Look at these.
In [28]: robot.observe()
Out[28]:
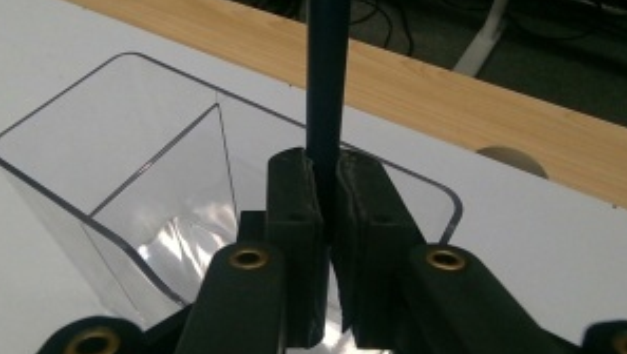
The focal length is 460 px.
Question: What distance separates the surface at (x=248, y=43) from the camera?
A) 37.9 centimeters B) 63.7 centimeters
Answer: A) 37.9 centimeters

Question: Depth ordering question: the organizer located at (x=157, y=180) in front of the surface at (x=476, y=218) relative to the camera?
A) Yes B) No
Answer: A) Yes

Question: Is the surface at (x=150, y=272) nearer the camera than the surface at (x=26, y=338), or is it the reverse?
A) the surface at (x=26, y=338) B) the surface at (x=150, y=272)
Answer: B) the surface at (x=150, y=272)

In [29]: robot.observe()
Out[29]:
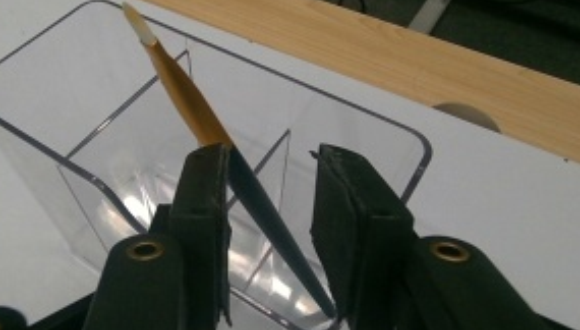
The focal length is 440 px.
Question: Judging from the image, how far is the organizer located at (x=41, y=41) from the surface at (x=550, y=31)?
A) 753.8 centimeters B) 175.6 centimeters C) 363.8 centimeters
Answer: B) 175.6 centimeters

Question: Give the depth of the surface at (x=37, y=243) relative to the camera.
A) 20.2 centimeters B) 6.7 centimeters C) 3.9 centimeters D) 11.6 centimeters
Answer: A) 20.2 centimeters

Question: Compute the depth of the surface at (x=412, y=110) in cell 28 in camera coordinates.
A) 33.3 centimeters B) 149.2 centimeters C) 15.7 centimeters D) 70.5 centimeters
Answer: A) 33.3 centimeters

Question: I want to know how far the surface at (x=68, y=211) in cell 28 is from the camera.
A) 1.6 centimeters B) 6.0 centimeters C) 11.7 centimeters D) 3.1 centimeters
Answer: C) 11.7 centimeters

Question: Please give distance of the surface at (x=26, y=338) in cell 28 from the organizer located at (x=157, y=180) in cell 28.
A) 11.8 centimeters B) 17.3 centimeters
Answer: A) 11.8 centimeters

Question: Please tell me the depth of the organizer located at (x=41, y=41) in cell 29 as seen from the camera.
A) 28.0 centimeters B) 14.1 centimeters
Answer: B) 14.1 centimeters

